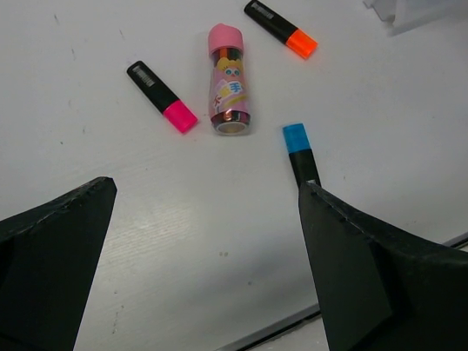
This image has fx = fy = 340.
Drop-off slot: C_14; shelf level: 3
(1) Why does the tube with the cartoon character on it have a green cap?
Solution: The cap on that tube is pink, not green.
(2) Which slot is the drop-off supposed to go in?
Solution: The drop-off slot is C_14.
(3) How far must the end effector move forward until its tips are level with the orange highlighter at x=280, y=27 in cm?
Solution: 31.2 cm
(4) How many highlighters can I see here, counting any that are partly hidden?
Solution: Three highlighters
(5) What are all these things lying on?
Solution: A scuffed white tabletop
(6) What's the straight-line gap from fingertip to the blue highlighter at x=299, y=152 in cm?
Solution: 25.7 cm
